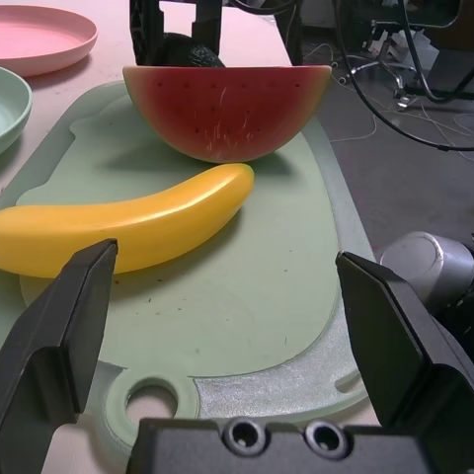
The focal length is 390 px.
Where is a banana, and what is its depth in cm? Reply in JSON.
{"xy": [31, 241], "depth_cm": 16.9}
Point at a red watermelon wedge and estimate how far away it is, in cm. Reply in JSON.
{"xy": [217, 114], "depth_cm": 25.8}
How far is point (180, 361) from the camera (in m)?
0.164
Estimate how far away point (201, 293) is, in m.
0.194
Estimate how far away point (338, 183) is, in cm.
28.0
